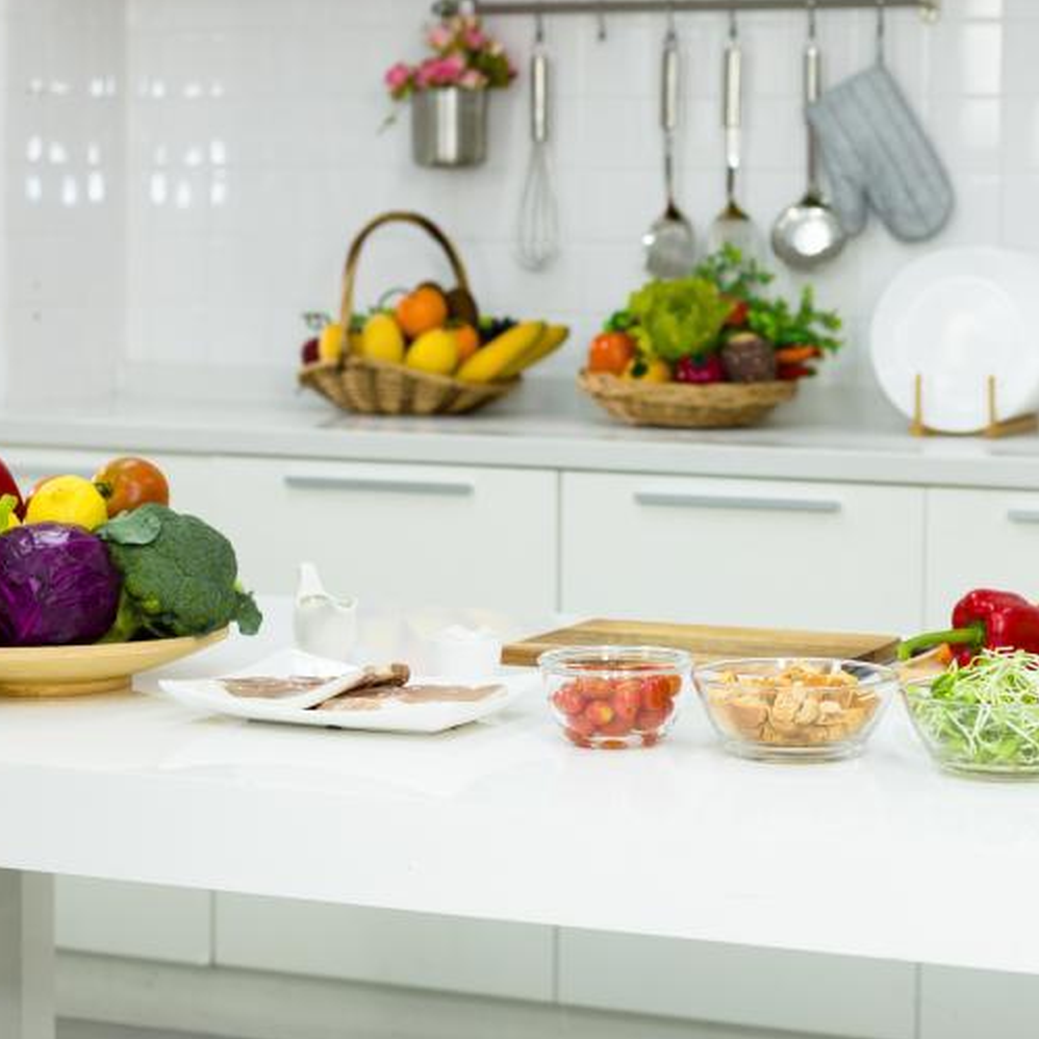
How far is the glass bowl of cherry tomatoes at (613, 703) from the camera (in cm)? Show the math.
Edge pixels: (539, 669), (688, 669)
Actual size ≈ 11.4 cm
Apparent size = 688 − 539 = 149 px
Focal length ≈ 2300 px
Distance from the camera = focal length × actual size / apparent size = 2300 × 11.4 / 149 = 176.0 cm
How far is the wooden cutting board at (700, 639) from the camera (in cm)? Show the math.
Edge pixels: (506, 644), (899, 639)
Actual size ≈ 37.6 cm
Apparent size = √((899 − 506)² + (644 − 639)²) = 393 px
Distance from the camera = focal length × actual size / apparent size = 2300 × 37.6 / 393 = 220.1 cm
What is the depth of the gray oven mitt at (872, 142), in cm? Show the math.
Edge pixels: (833, 83), (920, 244)
Actual size ≈ 33.2 cm
Apparent size = √((920 − 833)² + (244 − 83)²) = 183 px
Distance from the camera = focal length × actual size / apparent size = 2300 × 33.2 / 183 = 417.3 cm
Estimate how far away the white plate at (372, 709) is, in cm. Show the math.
Edge pixels: (162, 680), (502, 709)
Actual size ≈ 26.9 cm
Apparent size = √((502 − 162)² + (709 − 680)²) = 341 px
Distance from the camera = focal length × actual size / apparent size = 2300 × 26.9 / 341 = 181.4 cm
